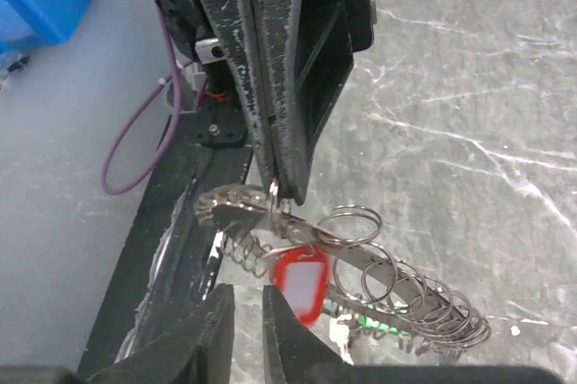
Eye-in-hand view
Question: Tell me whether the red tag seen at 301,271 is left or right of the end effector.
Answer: Right

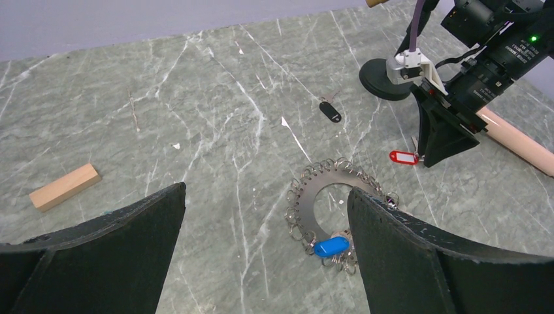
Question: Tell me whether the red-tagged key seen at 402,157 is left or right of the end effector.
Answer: Right

